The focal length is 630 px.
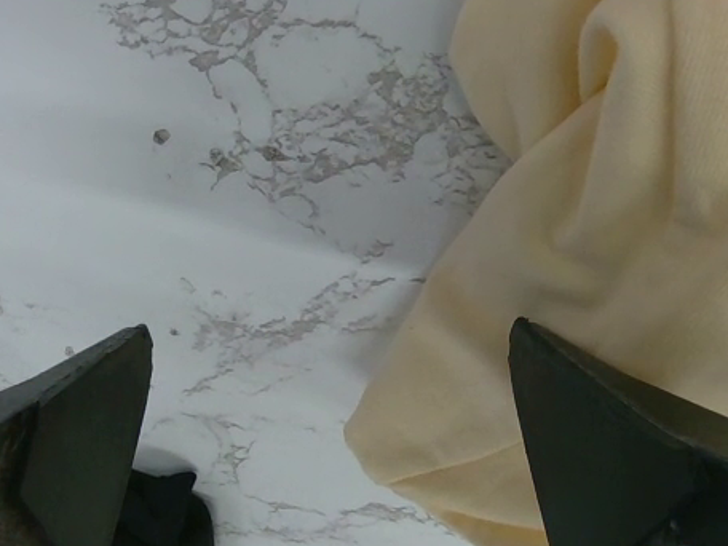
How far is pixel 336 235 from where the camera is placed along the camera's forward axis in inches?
7.16

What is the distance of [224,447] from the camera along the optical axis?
0.261 m

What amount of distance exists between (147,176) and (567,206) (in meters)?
0.126

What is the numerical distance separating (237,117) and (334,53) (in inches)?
1.36

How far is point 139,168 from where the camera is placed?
0.620ft

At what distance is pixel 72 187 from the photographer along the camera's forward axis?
202mm

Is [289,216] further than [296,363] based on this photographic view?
No

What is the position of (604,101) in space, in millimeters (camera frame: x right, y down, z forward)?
(42, -30, 111)

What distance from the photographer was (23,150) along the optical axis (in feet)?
0.653

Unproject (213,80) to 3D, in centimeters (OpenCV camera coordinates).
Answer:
(-4.0, -5.1, 16.4)

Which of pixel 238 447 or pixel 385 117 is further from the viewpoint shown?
pixel 238 447

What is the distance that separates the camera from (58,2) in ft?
0.538

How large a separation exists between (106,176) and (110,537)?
0.115 m

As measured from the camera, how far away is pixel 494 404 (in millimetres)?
163

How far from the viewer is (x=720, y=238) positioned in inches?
4.21

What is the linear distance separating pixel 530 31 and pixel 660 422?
80 millimetres

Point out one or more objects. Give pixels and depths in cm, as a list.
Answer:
- white marble-patterned tabletop [136,66]: 16.9 cm
